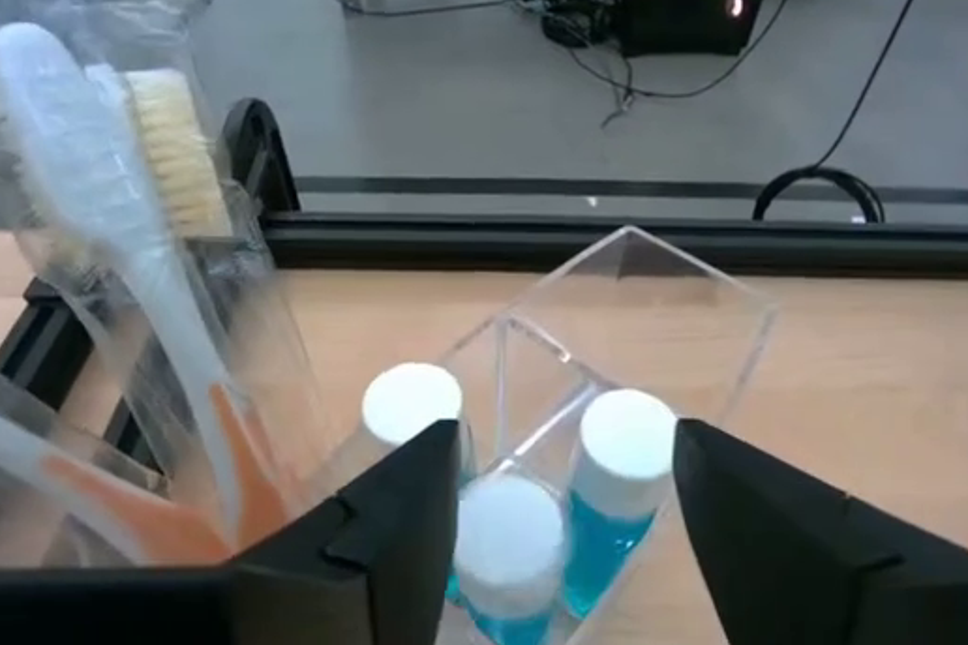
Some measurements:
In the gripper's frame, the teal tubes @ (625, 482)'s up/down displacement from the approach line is 18 mm down.
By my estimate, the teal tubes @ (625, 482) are 129 mm from the camera.
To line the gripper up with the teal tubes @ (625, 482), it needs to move 14 mm right.
